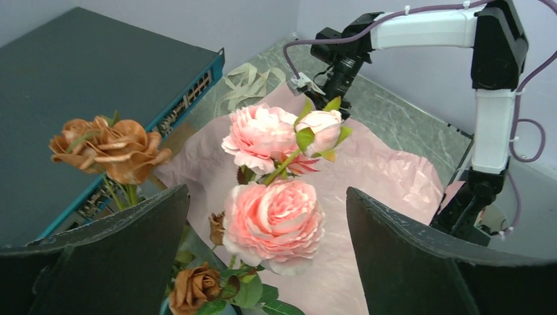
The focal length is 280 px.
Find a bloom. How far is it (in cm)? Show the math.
Pixel: (273, 221)
Opposite edges: (273, 182), (273, 271)
Size in the image = 271 - 182 = 89 px
Real size ≈ 5.9 cm
Distance = focal length * real size / size in the image = 280 * 5.9 / 89 = 18.6 cm
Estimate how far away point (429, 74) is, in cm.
86.0
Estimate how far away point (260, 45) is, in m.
0.954
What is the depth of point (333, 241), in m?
0.614
